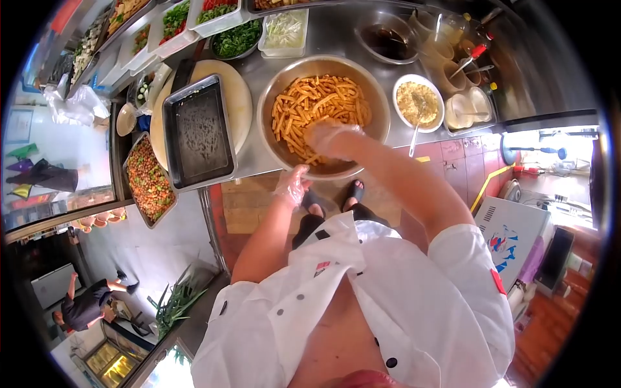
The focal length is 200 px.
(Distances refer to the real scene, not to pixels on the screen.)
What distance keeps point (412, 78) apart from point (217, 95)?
725mm

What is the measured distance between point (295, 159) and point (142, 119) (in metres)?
0.742

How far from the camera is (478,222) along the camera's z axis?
1.379 metres

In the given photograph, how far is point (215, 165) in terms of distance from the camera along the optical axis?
25.21 inches

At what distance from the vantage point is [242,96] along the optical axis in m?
0.614

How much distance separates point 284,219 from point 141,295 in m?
2.964

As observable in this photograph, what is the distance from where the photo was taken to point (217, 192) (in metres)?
1.587

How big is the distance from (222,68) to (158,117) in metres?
0.351

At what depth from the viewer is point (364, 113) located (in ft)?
2.010

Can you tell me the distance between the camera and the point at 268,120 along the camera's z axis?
612mm

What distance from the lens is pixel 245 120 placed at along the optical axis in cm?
63.9

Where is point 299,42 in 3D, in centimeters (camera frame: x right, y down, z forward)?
(-1.6, -52.1, 58.7)

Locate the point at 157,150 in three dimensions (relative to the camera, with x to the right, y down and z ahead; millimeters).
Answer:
(-603, -141, 645)

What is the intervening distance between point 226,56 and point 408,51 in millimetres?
729

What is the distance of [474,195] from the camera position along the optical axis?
153.0 cm

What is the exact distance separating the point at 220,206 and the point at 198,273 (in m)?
0.656

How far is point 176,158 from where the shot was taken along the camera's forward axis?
0.641 meters

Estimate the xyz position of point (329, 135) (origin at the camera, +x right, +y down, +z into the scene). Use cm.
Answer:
(5.4, -10.2, 40.3)
